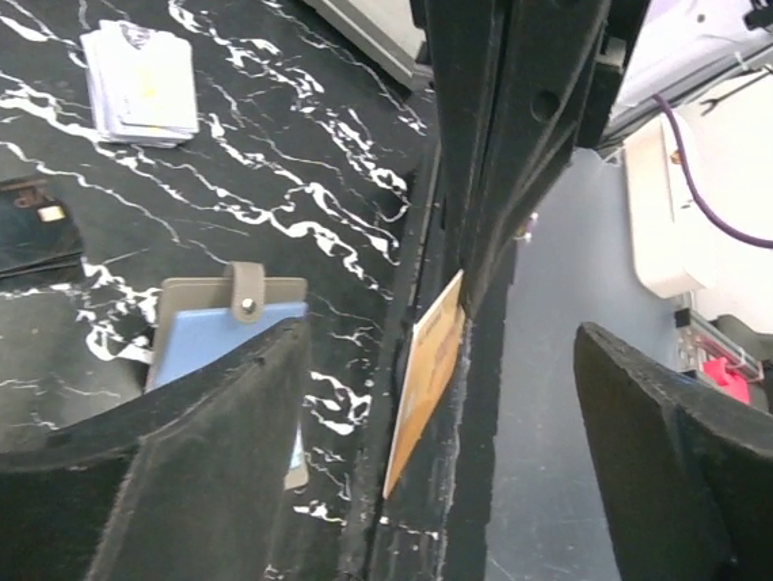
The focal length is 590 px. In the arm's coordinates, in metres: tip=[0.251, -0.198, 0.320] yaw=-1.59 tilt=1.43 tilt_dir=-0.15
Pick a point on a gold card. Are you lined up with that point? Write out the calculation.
Gold card: at (446, 316)
Spot straight below the gripper: (89, 470)
Error right in the picture: about 0.027 m
Error up in the picture: about 0.021 m
Picture right, in the arm's axes = (cos(yaw), sin(yaw)) = (cos(-1.59), sin(-1.59)) = (-0.019, -1.000)
Picture up, in the arm's axes = (-sin(yaw), cos(yaw)) = (1.000, -0.019)
Move = error right * picture right + error up * picture up = 0.027 * (-0.019, -1.000) + 0.021 * (1.000, -0.019) = (0.020, -0.027) m
New position = tip + move = (0.251, -0.198) + (0.020, -0.027) = (0.271, -0.225) m
Length of the move = sqrt(0.020^2 + (-0.027)^2) = 0.034 m
Lined up (within 0.02 m)? 0.034 >= 0.02, so no
